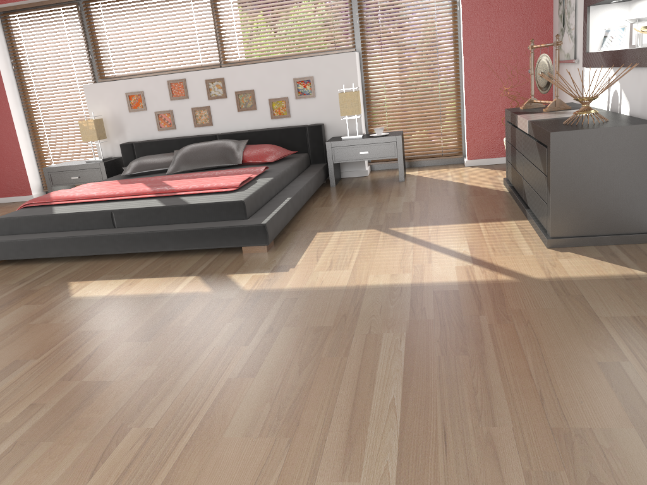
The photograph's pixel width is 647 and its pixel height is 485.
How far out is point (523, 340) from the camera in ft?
6.69

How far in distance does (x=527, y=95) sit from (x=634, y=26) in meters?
1.50

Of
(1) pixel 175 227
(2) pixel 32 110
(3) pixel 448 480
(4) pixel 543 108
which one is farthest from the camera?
(2) pixel 32 110

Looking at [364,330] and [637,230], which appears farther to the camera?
[637,230]

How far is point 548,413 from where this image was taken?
161 centimetres

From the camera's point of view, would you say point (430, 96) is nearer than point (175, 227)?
No

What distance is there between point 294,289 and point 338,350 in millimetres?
728

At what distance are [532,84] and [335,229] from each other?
6.12 ft

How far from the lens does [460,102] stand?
5.60 metres

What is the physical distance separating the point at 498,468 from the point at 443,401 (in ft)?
1.07

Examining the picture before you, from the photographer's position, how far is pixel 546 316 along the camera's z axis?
7.21 ft

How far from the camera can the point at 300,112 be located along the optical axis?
5596 mm

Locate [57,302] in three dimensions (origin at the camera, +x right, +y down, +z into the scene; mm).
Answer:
(-1416, 322, 2986)

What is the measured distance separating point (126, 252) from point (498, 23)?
3871 mm

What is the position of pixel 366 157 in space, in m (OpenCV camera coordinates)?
(0.40, -0.79, 5.18)

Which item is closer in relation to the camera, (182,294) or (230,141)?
(182,294)

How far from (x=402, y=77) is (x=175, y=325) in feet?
13.0

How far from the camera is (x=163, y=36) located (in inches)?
234

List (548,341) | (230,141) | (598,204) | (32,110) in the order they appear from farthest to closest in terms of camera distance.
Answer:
(32,110) → (230,141) → (598,204) → (548,341)

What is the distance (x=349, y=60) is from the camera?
17.6 ft

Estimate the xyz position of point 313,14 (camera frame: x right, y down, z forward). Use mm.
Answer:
(-97, -2259, 5558)

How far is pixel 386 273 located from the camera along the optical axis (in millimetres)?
2872

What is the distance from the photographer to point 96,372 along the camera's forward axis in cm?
216
